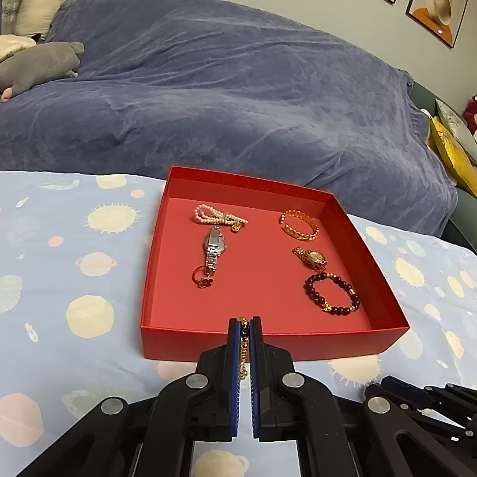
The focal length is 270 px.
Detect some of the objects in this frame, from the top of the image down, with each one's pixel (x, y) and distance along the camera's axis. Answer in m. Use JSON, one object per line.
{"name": "pearl bracelet", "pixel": [204, 213], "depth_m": 0.336}
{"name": "silver wristwatch", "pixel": [214, 245], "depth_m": 0.297}
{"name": "gold wristwatch", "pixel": [315, 260], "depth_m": 0.321}
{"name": "red box", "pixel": [258, 273], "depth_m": 0.302}
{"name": "dark beaded bracelet", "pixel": [319, 300], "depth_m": 0.287}

